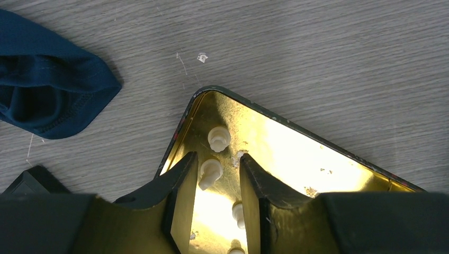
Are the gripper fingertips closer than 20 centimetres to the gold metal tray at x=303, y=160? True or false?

true

